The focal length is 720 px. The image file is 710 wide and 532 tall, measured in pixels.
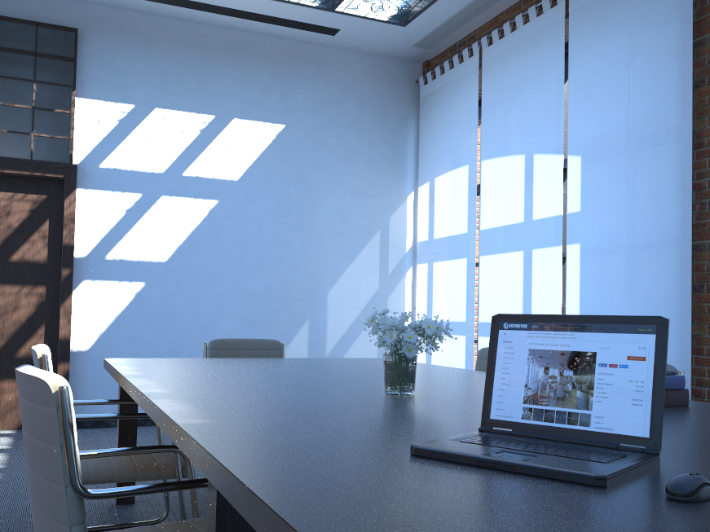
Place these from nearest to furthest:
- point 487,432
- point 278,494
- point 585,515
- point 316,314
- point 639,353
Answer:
1. point 585,515
2. point 278,494
3. point 639,353
4. point 487,432
5. point 316,314

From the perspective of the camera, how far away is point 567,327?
152 centimetres

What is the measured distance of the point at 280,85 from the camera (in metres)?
7.62

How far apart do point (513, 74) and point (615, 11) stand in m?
1.26

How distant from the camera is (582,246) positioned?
549 centimetres

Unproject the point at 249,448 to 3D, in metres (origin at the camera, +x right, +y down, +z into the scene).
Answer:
(-0.21, 0.36, 1.43)

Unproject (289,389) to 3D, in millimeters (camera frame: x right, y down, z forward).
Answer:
(-236, 448, 2603)

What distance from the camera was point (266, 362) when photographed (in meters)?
4.10

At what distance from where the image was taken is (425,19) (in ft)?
23.3

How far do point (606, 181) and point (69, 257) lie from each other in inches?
185

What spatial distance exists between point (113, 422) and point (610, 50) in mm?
5343

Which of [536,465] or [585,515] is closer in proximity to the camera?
[585,515]

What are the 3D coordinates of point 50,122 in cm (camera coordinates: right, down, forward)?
(-278, -131, 670)

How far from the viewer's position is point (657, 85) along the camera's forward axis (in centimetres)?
489

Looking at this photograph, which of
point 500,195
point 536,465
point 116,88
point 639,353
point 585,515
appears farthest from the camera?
point 116,88

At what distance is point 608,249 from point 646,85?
116cm

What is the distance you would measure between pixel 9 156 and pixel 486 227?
14.3 feet

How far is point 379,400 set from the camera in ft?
7.62

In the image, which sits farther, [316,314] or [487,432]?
[316,314]

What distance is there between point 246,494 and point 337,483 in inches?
5.7

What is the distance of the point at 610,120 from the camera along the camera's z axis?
5.28 metres

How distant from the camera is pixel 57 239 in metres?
6.75

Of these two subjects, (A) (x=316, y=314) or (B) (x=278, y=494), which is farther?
(A) (x=316, y=314)
